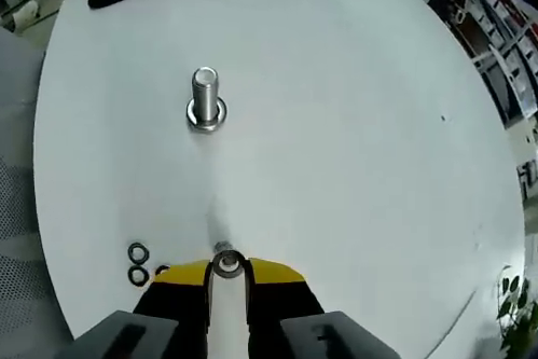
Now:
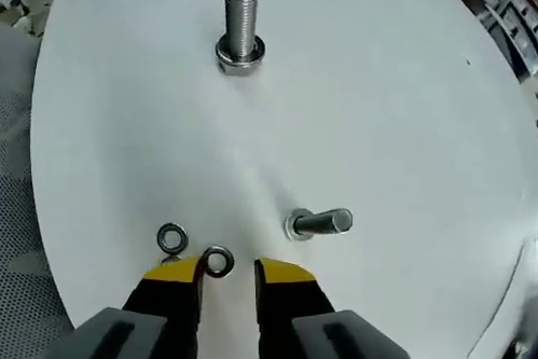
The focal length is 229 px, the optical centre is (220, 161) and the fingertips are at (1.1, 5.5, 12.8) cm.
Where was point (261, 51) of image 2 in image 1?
[224, 113]
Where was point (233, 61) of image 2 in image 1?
[198, 124]
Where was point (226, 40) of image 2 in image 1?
[195, 105]
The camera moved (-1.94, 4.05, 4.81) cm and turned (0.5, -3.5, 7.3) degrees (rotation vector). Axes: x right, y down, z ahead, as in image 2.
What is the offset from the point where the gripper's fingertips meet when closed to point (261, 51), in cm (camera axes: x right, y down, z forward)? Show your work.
Same point in image 1: (224, 113)
Lens distortion: too large to triangulate
Depth by eye ~ 14.9 cm
Right of the camera ~ 2.9 cm
Down from the camera ~ -7.9 cm
Offset = (right, down, depth) - fingertips = (2.9, -7.9, 14.9) - (1.1, 5.5, 12.8) = (1.8, -13.4, 2.1) cm
Would the fingertips close on that exact spot? no
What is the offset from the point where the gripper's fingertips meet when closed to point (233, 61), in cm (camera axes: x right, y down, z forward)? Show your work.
Same point in image 1: (198, 124)
Lens distortion: too large to triangulate
Depth by eye ~ 15.0 cm
Right of the camera ~ 0.9 cm
Down from the camera ~ -7.0 cm
Offset = (right, down, depth) - fingertips = (0.9, -7.0, 15.0) - (1.1, 5.5, 12.8) = (-0.2, -12.5, 2.2) cm
Would the fingertips close on that exact spot? no
